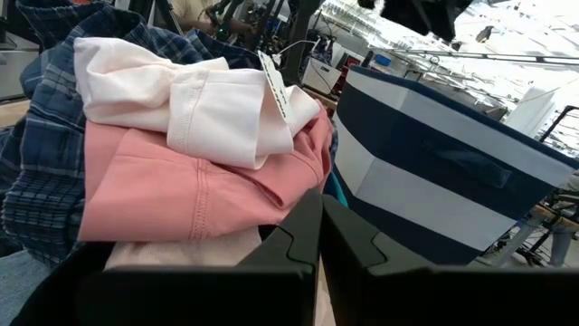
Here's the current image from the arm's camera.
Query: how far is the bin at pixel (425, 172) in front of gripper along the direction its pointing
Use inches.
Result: Approximately 10.2 inches.
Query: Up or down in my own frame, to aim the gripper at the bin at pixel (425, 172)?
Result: Down.
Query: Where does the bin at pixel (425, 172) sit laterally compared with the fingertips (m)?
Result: Right by 0.168 metres.
